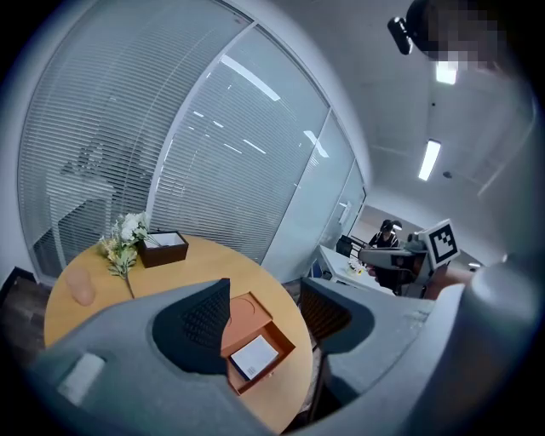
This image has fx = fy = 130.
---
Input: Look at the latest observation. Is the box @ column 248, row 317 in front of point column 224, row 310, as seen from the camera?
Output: No.
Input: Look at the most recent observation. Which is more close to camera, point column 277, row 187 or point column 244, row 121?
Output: Point column 244, row 121.
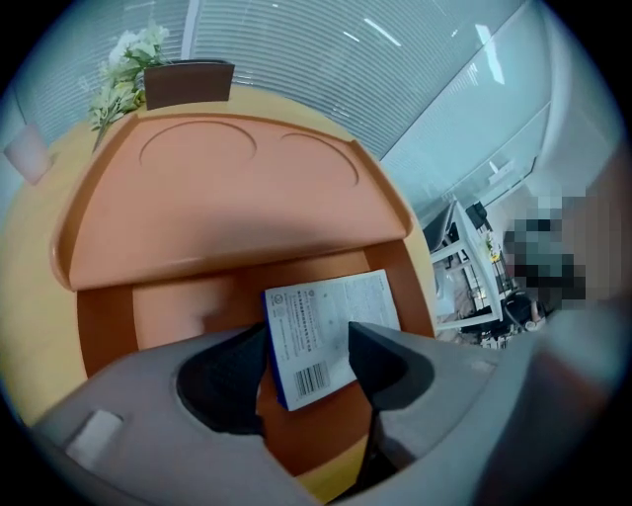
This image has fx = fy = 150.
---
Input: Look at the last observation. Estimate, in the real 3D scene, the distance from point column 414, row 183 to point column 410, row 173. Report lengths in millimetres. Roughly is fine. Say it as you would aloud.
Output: One hundred seventy-one millimetres.
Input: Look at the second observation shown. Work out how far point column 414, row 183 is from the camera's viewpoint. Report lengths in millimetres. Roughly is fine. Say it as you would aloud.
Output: One thousand one hundred twenty-nine millimetres.
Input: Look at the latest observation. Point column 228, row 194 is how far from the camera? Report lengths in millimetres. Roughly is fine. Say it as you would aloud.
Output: Seventy-four millimetres.
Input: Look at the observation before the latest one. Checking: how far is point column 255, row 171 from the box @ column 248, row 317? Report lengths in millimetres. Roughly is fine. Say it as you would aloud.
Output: Eight hundred ninety-one millimetres.
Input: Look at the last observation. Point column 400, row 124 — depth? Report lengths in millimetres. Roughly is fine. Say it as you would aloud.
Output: Six hundred twenty-three millimetres.
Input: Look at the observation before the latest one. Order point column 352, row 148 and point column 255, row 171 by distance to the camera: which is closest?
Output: Point column 255, row 171.
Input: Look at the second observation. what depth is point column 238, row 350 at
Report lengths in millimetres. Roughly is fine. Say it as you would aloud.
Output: Sixty-three millimetres.
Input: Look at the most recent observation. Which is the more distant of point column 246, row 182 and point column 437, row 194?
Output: Point column 437, row 194.
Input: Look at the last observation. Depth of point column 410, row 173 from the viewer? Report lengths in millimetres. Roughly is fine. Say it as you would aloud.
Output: One thousand nine millimetres.
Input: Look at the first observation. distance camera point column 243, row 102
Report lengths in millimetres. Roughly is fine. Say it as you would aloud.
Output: Six hundred sixty-eight millimetres.
